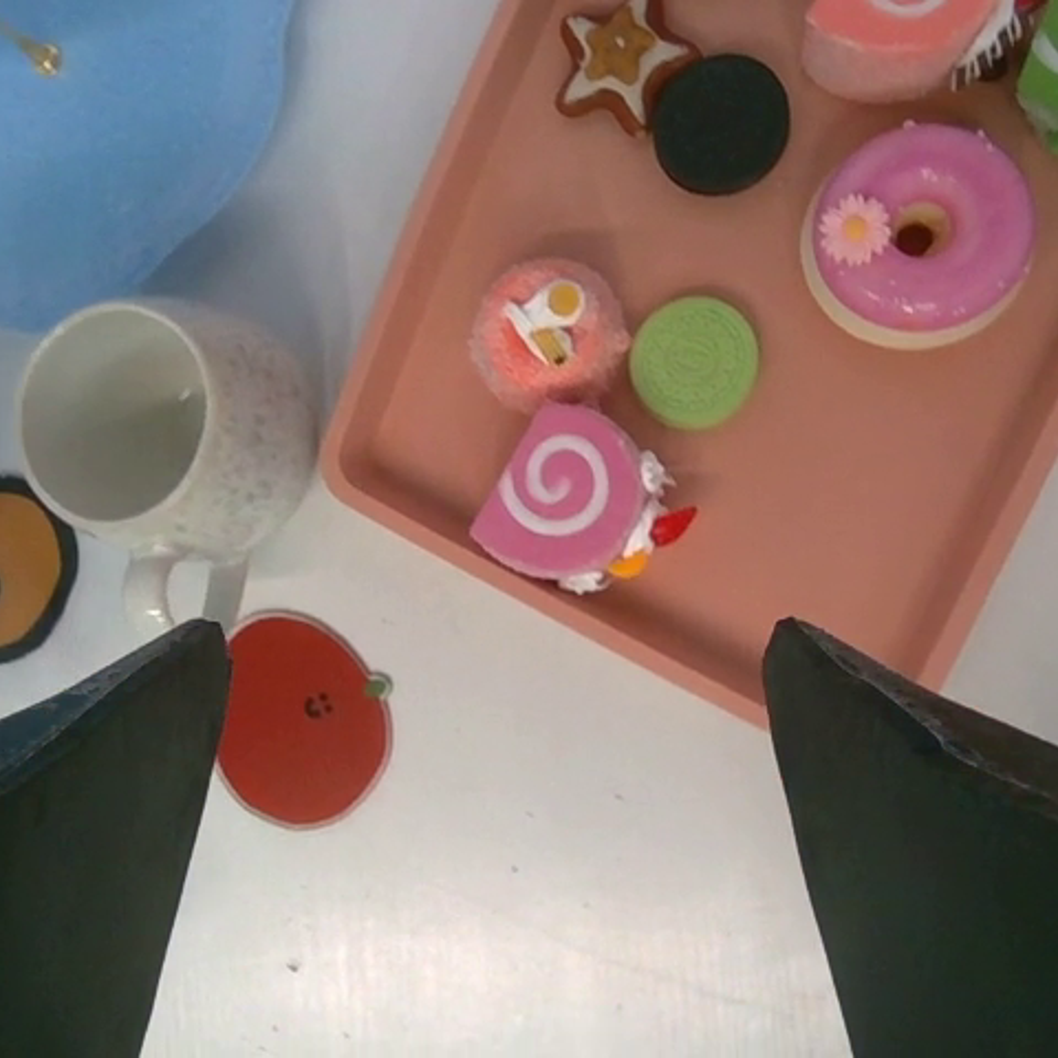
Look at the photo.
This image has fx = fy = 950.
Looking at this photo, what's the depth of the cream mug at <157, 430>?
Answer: 0.362 m
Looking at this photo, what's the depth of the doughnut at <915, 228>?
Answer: 0.310 m
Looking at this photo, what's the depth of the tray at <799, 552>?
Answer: 0.331 m
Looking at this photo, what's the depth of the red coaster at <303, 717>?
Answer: 0.387 m
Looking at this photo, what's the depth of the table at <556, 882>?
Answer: 0.361 m
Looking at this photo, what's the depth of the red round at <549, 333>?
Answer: 0.320 m
